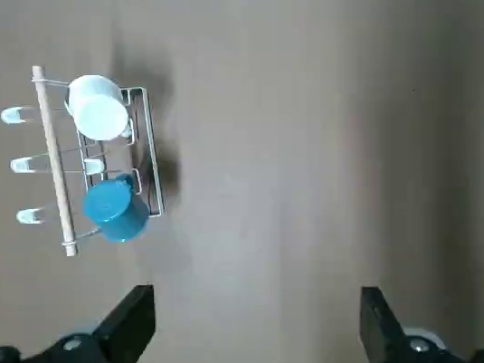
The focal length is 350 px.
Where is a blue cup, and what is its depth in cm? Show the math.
Position in the image: (118, 211)
Edges: (101, 181), (130, 238)
Apparent span = sqrt((130 - 101)**2 + (238 - 181)**2) = 64 px
Actual span ~ 9.4 cm
Depth = focal length * actual span / apparent span = 350 * 9.4 / 64 = 51.4 cm
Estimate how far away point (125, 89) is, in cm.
60.2
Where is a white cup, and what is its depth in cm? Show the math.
Position in the image: (97, 109)
Edges: (85, 75), (107, 139)
Apparent span = sqrt((107 - 85)**2 + (139 - 75)**2) = 68 px
Actual span ~ 9.6 cm
Depth = focal length * actual span / apparent span = 350 * 9.6 / 68 = 49.4 cm
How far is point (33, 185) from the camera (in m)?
0.65
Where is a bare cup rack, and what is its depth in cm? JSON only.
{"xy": [133, 95], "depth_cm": 61.0}
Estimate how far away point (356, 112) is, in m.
0.59
